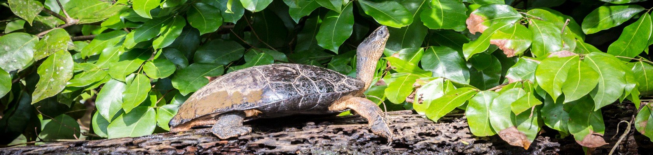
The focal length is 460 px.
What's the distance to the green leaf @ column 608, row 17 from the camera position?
0.58 metres.
